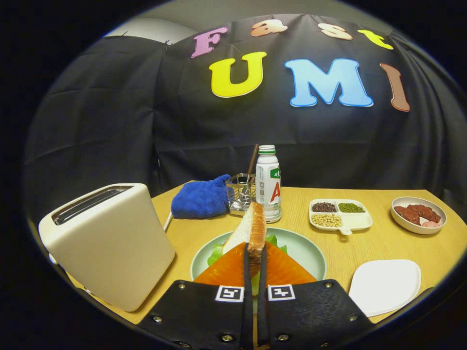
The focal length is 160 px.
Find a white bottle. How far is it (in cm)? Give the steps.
Position in the image: (268, 182)
Edges: (255, 184), (280, 183)
Size in pixels = √((280 − 255)² + (184 − 183)²) = 25 px
Physical size ≈ 5.8 cm
Depth = focal length × physical size / size in pixels = 160 × 5.8 / 25 = 37.1 cm
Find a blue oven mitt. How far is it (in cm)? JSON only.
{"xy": [201, 198], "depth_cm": 42.1}
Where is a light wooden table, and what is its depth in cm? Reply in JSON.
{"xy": [378, 243], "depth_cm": 23.6}
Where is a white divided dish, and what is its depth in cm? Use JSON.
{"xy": [340, 215], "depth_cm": 35.5}
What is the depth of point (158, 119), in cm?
83.0
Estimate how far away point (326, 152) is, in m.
0.59
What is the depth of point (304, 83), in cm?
52.6
